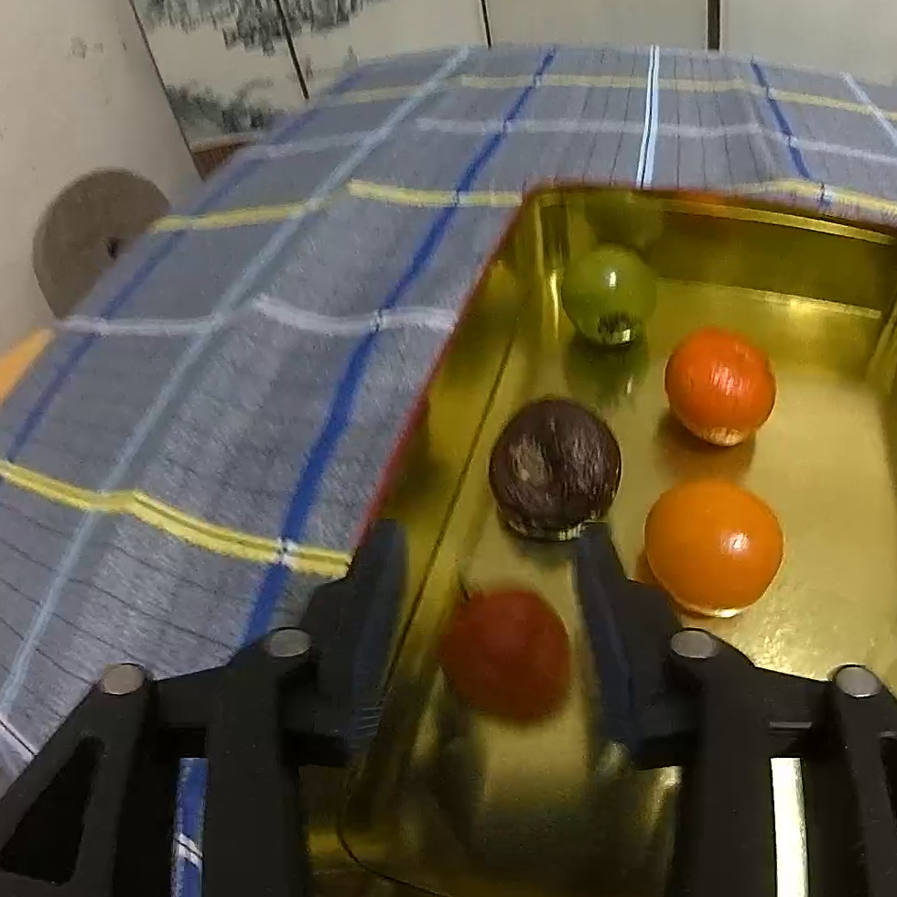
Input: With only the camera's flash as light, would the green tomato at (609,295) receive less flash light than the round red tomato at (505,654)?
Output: yes
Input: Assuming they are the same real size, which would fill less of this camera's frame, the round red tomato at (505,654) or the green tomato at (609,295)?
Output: the green tomato
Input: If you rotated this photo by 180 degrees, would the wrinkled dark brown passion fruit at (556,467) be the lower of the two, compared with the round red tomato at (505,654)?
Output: yes
